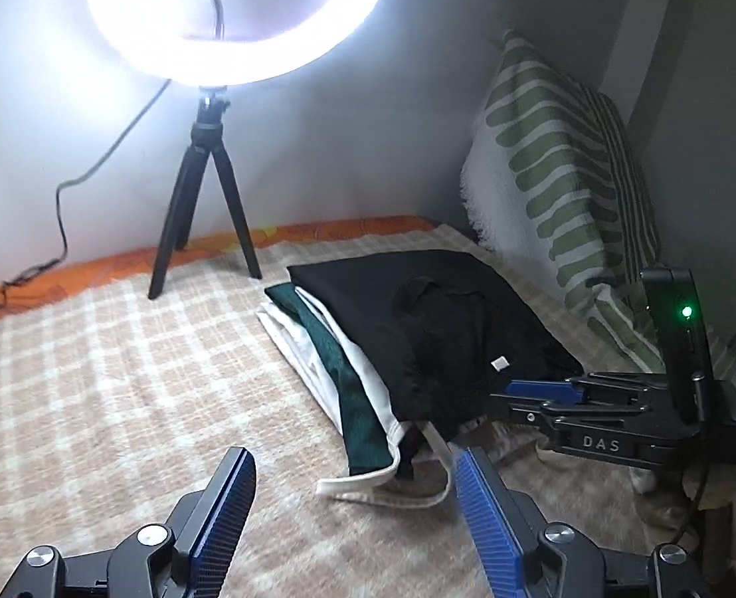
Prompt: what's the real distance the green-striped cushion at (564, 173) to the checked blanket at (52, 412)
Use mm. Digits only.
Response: 733

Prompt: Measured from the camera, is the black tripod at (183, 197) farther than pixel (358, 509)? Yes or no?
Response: yes

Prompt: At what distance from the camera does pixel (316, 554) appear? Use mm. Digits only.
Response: 211

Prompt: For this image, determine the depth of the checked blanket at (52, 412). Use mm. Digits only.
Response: 232

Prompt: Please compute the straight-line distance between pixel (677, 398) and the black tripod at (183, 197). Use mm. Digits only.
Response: 410

